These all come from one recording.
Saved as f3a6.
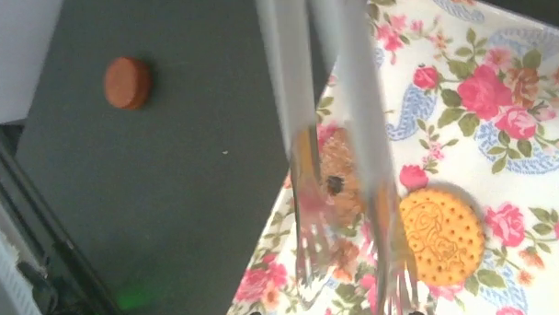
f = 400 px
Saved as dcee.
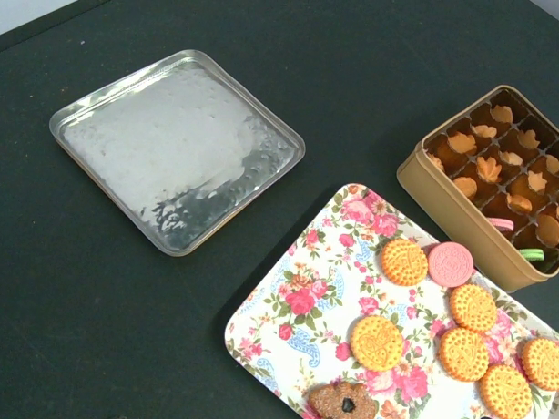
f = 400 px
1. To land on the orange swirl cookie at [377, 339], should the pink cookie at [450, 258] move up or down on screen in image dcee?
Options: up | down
down
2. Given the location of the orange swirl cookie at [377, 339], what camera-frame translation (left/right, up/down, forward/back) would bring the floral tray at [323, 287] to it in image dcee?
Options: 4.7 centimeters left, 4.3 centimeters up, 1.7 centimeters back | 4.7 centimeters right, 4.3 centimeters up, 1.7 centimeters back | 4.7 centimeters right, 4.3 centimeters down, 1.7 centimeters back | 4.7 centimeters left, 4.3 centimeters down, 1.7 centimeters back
4.7 centimeters right, 4.3 centimeters down, 1.7 centimeters back
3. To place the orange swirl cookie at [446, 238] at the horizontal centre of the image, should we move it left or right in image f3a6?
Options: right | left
left
